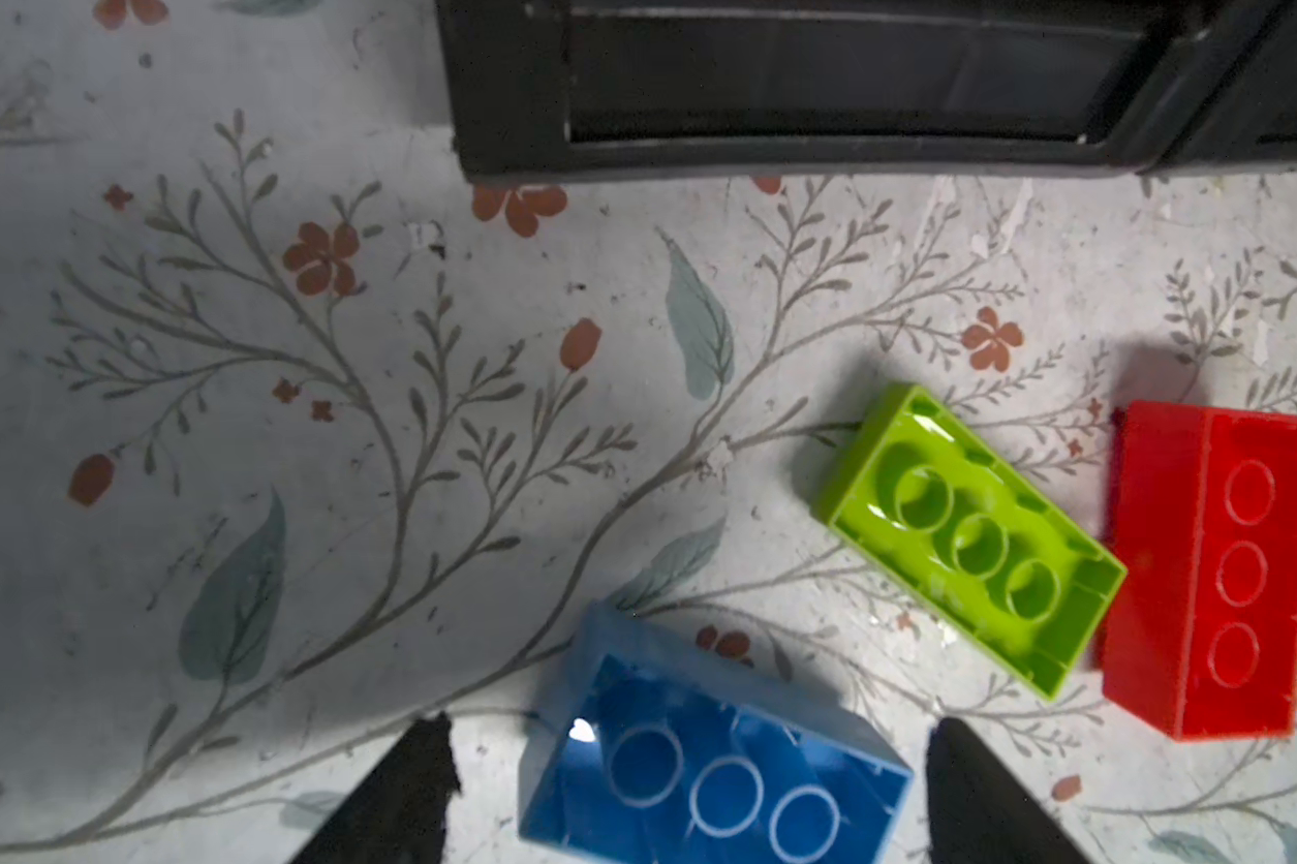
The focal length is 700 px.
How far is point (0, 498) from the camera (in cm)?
11.2
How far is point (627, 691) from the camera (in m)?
0.12
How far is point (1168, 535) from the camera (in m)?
0.14
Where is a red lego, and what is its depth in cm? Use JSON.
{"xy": [1216, 473], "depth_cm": 14.2}
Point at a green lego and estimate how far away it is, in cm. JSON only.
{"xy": [927, 503], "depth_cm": 14.1}
